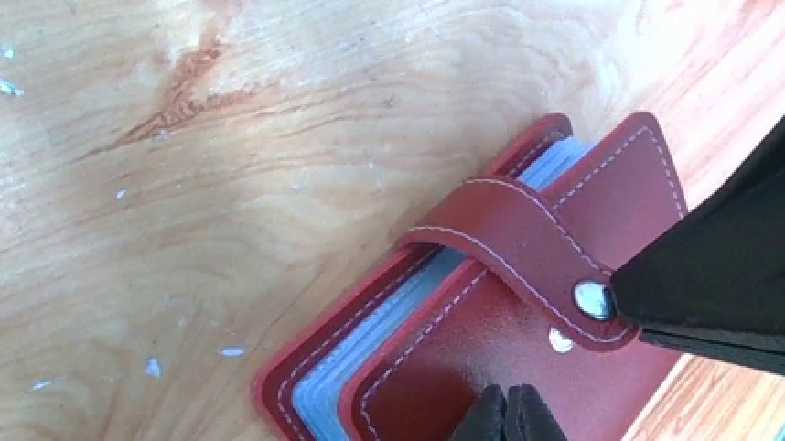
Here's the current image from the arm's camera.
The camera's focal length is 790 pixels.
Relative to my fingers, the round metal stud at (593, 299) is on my right.
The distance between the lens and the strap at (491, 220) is 153 mm.
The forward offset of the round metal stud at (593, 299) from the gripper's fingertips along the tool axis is 18 mm.
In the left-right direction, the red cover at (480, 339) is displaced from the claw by 5 mm to the left.
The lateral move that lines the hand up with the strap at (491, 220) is 3 mm to the left.
